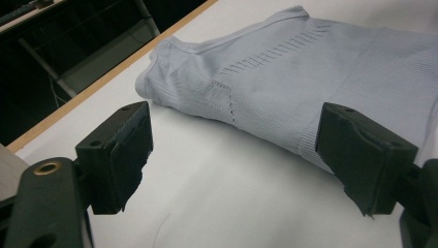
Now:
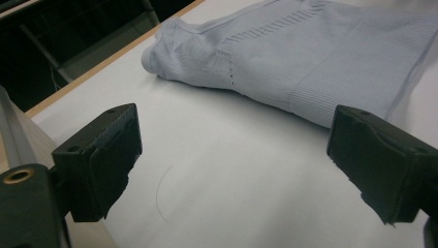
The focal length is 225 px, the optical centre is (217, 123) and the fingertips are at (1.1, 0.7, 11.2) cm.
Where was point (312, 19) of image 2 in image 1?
[318, 42]
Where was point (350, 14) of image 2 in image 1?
[360, 37]
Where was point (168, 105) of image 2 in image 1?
[165, 137]
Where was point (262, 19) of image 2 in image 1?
[263, 42]
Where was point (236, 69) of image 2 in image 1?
[236, 105]
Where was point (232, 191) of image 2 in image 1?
out of view
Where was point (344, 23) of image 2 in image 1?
[354, 47]
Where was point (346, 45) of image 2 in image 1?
[358, 75]
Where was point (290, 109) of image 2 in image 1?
[298, 153]
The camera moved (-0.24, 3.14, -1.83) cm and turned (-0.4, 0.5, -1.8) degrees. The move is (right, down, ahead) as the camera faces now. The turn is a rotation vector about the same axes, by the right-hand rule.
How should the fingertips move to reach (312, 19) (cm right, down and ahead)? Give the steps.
Same point in image 1: (318, 42)
Lens distortion: small
Corrected for the turn = (318, 42) rotated by (0.4, -0.5, 1.8) degrees = (318, 44)
Parallax in y = 44 - 19 = 25 px
Pixels from centre = 44 - 123 = -79 px
Depth = (focal length · move down - pixels from centre · move ahead) / parallax = (225 · 3.14 - (-79) · (-1.83)) / 25 = (706.5 - 144.57) / 25 = 561.93 / 25 = 22.5 cm
Right of the camera ≈ 9.5 cm
Down from the camera ≈ -10.5 cm
Offset = (right, down, depth) - fingertips = (9.5, -10.5, 22.5) - (1.1, 0.7, 11.2) = (8.4, -11.2, 11.3) cm
Between the fingers? no
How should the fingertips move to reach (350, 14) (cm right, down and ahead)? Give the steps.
Same point in image 1: (360, 37)
Lens distortion: small
Corrected for the turn = (360, 37) rotated by (0.4, -0.5, 1.8) degrees = (360, 40)
Parallax in y = 40 - 14 = 26 px
Pixels from centre = 40 - 123 = -83 px
Depth = (focal length · move down - pixels from centre · move ahead) / parallax = (225 · 3.14 - (-83) · (-1.83)) / 26 = (706.5 - 151.89) / 26 = 554.61 / 26 = 21.3 cm
Right of the camera ≈ 12.8 cm
Down from the camera ≈ -10.4 cm
Offset = (right, down, depth) - fingertips = (12.8, -10.4, 21.3) - (1.1, 0.7, 11.2) = (11.7, -11.1, 10.1) cm
Between the fingers? no
